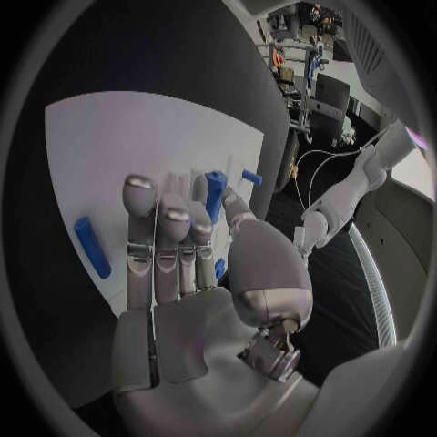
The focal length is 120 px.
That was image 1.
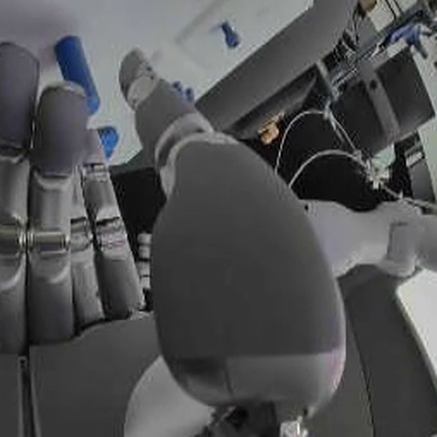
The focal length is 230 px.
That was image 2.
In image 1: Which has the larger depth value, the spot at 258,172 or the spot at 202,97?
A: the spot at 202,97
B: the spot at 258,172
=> B
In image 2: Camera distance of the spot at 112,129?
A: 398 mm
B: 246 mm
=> B
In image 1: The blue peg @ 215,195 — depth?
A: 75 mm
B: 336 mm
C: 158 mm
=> C
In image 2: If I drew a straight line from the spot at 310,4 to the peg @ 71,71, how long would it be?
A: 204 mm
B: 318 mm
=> B
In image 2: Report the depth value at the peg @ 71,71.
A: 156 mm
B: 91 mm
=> B
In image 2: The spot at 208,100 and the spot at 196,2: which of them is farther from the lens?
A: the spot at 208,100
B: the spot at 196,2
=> A
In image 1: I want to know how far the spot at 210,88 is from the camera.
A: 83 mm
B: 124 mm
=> B
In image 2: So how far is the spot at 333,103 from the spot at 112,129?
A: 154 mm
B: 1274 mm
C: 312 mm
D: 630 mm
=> B
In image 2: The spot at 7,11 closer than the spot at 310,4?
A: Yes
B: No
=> A
